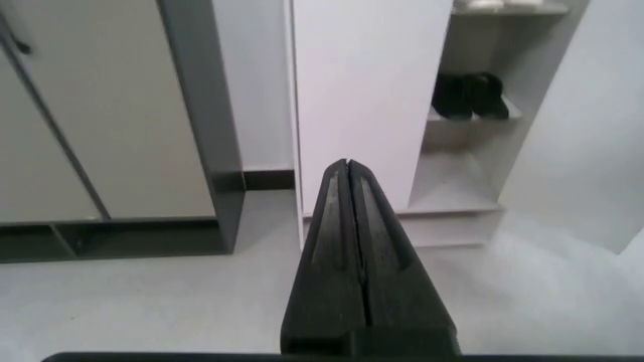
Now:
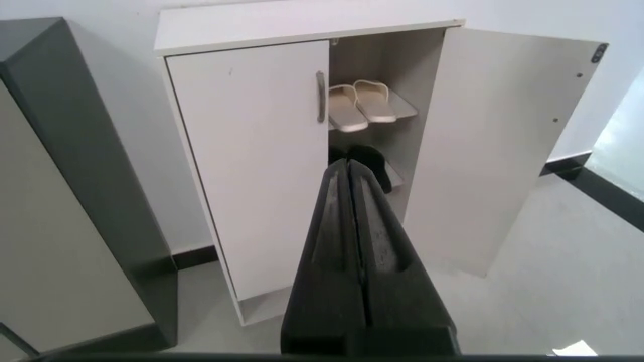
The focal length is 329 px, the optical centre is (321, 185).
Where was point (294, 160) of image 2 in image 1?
[411, 25]
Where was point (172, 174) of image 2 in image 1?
[263, 71]
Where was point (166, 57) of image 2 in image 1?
out of view
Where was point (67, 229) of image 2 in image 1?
[153, 67]
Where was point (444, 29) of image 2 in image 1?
out of view
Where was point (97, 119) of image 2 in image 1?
out of view
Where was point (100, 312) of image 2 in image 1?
[166, 185]
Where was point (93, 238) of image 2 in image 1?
[175, 85]
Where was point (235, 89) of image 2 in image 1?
out of view
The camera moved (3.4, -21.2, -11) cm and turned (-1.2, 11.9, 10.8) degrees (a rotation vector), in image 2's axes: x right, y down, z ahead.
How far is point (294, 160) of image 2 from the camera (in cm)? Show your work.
Same point in image 1: (411, 25)
Lens distortion: small
With the camera's turn undone = (411, 25) rotated by (1.2, -11.9, -10.8) degrees = (310, 13)
Disparity in y = 13 − 160 = -147 px
Pixels from centre = 13 − 185 = -172 px
Depth = (focal length × move down − pixels from centre × move ahead) / disparity = (329 × (-21.2) − (-172) × (-11)) / (-147) = (-6974.8 − 1892) / (-147) = -8866.8 / (-147) = 60.3 cm
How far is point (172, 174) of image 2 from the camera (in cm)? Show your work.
Same point in image 1: (263, 71)
Lens distortion: small
With the camera's turn undone = (263, 71) rotated by (1.2, -11.9, -10.8) degrees = (165, 76)
Disparity in y = 76 − 174 = -98 px
Pixels from centre = 76 − 185 = -109 px
Depth = (focal length × move down − pixels from centre × move ahead) / disparity = (329 × (-21.2) − (-109) × (-11)) / (-98) = (-6974.8 − 1199) / (-98) = -8173.8 / (-98) = 83.4 cm
